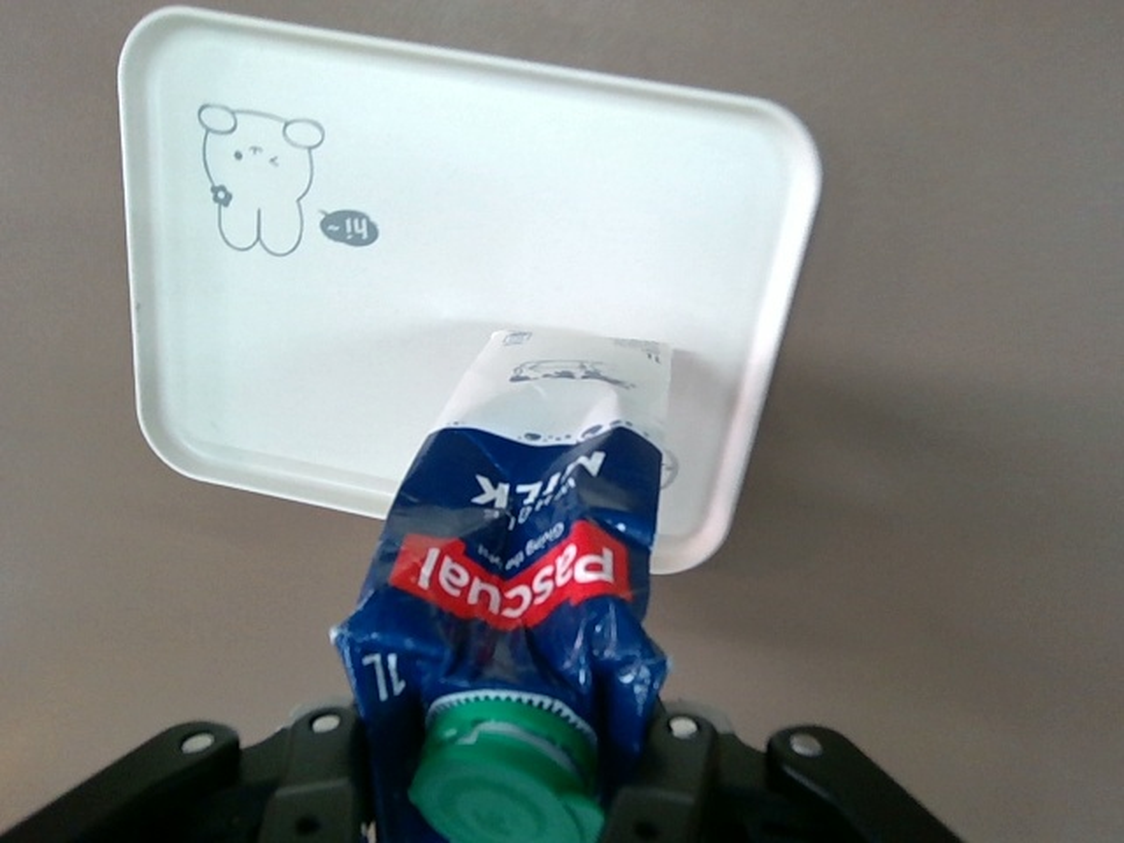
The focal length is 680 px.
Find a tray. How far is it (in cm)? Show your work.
Position in the image: (353, 206)
Edge pixels: (129, 243), (777, 346)
Span in pixels = √((777 - 129)² + (346 - 243)²) = 656 px
Actual span ≈ 31.3 cm
Distance = focal length × actual span / span in pixels = 680 × 31.3 / 656 = 32.4 cm
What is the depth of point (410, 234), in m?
0.315
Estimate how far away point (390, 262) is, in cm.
32.1
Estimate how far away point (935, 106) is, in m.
0.274
